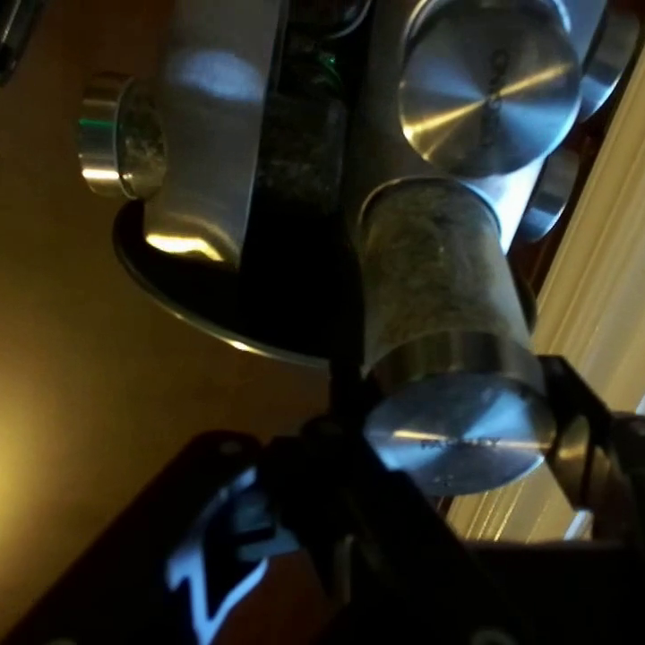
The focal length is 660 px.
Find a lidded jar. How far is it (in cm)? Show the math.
Position in the image: (491, 99)
Opposite edges: (398, 90), (580, 90)
Span in pixels = 580 - 398 = 182 px
Real span: about 4.7 cm
Distance = focal length * real span / span in pixels = 660 * 4.7 / 182 = 17.0 cm
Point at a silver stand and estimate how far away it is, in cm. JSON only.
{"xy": [213, 117], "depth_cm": 20.0}
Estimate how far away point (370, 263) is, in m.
0.183
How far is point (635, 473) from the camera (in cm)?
10.5
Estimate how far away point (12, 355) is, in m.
0.543
